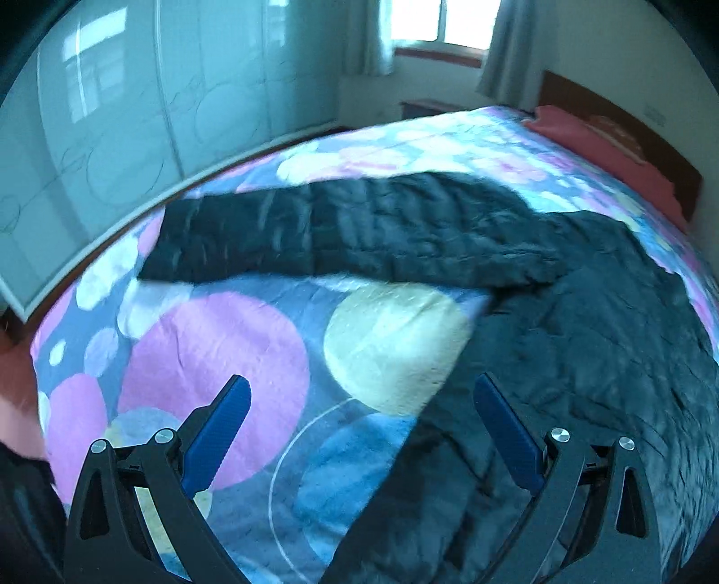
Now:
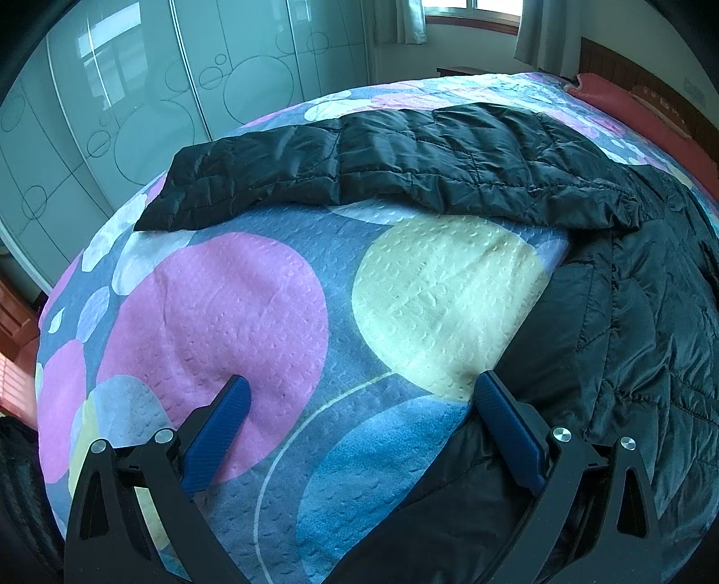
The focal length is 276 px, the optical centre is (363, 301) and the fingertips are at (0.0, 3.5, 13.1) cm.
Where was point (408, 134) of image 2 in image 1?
[367, 207]
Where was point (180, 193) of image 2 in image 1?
[176, 249]
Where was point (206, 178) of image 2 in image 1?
[199, 237]
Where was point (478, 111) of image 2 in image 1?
[427, 181]
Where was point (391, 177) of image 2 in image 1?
[351, 257]
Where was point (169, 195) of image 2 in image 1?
[166, 248]
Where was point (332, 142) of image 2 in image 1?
[305, 215]
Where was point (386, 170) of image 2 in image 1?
[347, 249]
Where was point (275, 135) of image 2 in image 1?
[256, 201]
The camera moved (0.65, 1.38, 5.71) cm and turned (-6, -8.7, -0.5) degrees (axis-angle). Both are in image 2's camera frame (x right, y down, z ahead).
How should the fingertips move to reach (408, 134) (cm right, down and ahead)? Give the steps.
Same point in image 1: (367, 207)
Lens distortion: too large to triangulate
Depth by eye ≈ 18.3 cm
Right of the camera ≈ 3.5 cm
Down from the camera ≈ -13.0 cm
Offset = (right, down, depth) − fingertips = (3.5, -13.0, 18.3) − (0.0, 3.5, 13.1) = (3.5, -16.5, 5.2) cm
Between the fingers? no
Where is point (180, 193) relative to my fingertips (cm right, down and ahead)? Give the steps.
Same point in image 1: (176, 249)
Lens distortion: too large to triangulate
Depth by eye ≈ 18.2 cm
Right of the camera ≈ -15.5 cm
Down from the camera ≈ -9.1 cm
Offset = (right, down, depth) − fingertips = (-15.5, -9.1, 18.2) − (0.0, 3.5, 13.1) = (-15.5, -12.6, 5.1) cm
Between the fingers? no
